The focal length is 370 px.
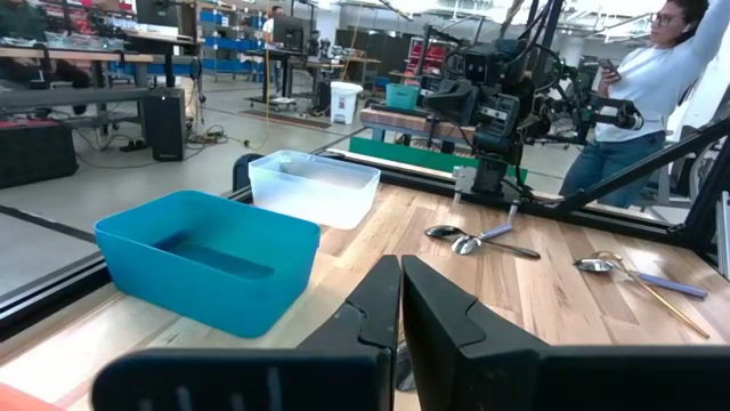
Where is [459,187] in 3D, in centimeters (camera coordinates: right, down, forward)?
(18.3, -4.2, 73.8)

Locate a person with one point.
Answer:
(655, 79)

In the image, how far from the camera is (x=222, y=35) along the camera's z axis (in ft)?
15.782

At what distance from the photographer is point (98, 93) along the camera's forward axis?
301.7 cm

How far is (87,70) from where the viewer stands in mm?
3225

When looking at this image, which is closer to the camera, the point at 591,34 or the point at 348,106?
the point at 591,34

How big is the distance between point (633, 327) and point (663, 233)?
1.171 feet

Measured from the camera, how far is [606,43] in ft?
11.738

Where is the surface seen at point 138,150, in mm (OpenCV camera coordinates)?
(-2132, -545, 3417)

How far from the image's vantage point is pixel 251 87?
5646 millimetres

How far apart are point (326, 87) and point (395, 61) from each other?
0.954 metres

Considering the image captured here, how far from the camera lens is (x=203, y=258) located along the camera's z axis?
0.431 meters

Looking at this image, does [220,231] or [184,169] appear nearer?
[220,231]

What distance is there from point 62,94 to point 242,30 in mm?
2534

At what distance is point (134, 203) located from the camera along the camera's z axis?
238.8 cm

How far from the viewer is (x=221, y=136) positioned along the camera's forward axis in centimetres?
391.2

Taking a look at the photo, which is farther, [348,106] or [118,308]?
[348,106]

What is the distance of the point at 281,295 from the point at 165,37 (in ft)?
12.917
